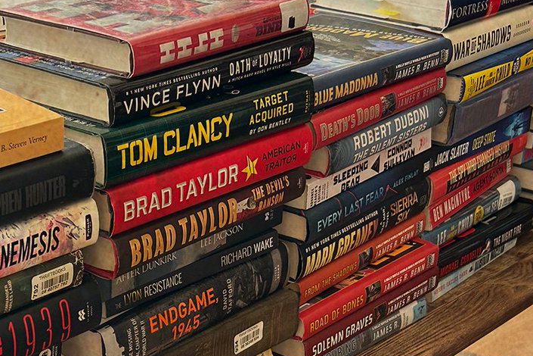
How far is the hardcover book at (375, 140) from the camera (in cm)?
94.6
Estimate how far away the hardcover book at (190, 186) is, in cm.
77.9
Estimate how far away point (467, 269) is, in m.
1.145
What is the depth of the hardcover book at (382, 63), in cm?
95.5
